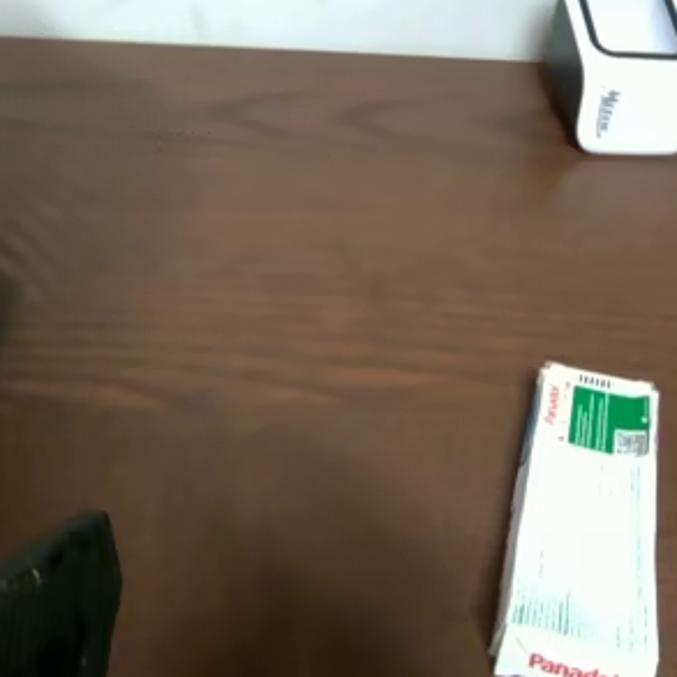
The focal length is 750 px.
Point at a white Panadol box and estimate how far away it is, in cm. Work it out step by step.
Location: (578, 604)
Edges: (512, 521), (652, 540)
Size in pixels = √((652 - 512)² + (540 - 521)²) = 141 px
True size ≈ 5.2 cm
Depth = focal length · true size / size in pixels = 750 · 5.2 / 141 = 27.7 cm
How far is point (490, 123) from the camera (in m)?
0.541
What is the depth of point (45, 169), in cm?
44.2
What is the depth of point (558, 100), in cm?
57.1
